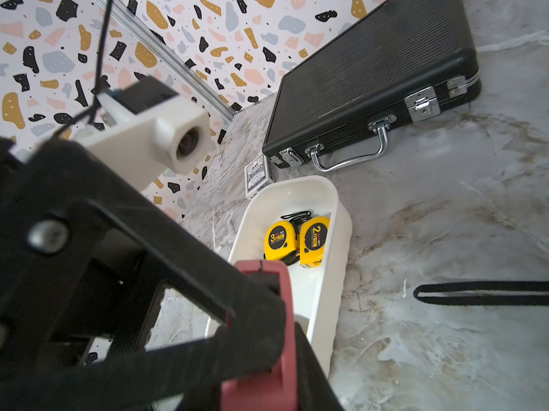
The depth of pixel (x=496, y=265) is eight inches.
Between pixel (x=377, y=302) and pixel (x=329, y=200), the one that lies farther from the camera is pixel (x=329, y=200).
The z-distance from the camera to pixel (x=387, y=25) is thirteen inches.
The scene depth at pixel (x=111, y=53) is twenty-four inches.
The range from the camera to pixel (x=352, y=146) is fifteen inches.
The segment joining pixel (x=352, y=146) and pixel (x=377, y=302) has a length of nine inches.
